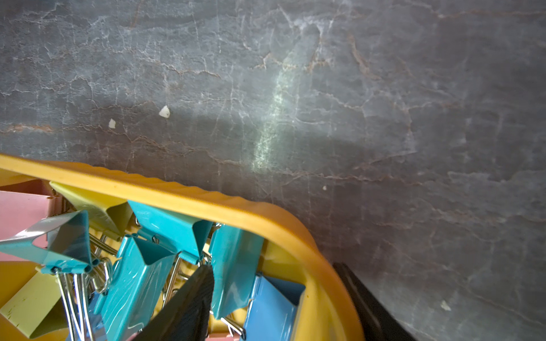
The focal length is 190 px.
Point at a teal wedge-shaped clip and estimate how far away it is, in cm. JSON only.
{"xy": [126, 306], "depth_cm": 11.1}
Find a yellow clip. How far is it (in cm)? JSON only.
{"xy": [111, 212], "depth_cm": 12.8}
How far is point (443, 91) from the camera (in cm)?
11.4
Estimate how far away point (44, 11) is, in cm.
16.6
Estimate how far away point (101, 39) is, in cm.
15.7
